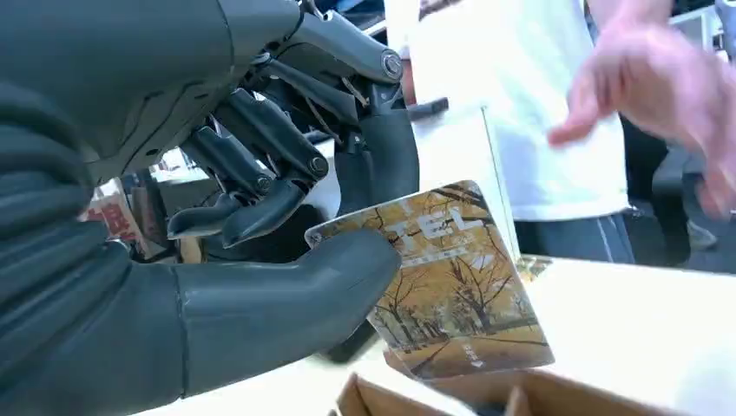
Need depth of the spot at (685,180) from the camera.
78.5 centimetres

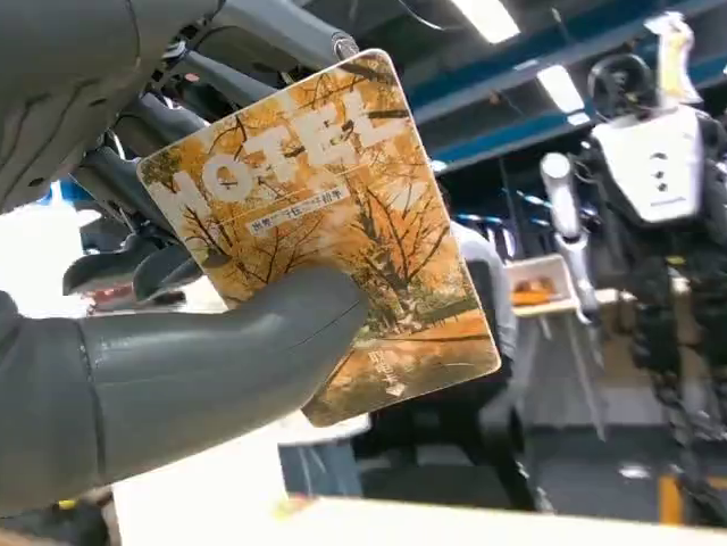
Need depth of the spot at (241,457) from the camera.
53.9 centimetres

